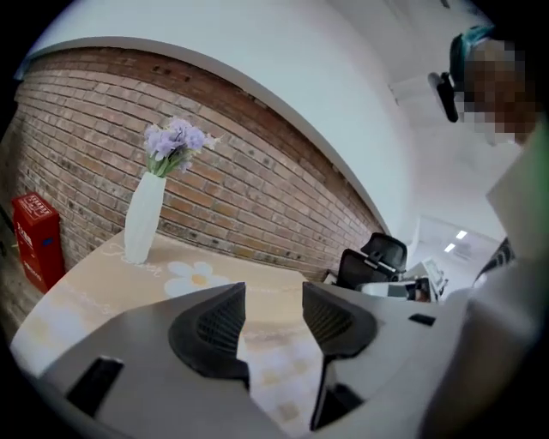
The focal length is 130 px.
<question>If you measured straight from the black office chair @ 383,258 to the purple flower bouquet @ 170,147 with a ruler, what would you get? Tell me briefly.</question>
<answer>Just about 111.1 centimetres.</answer>
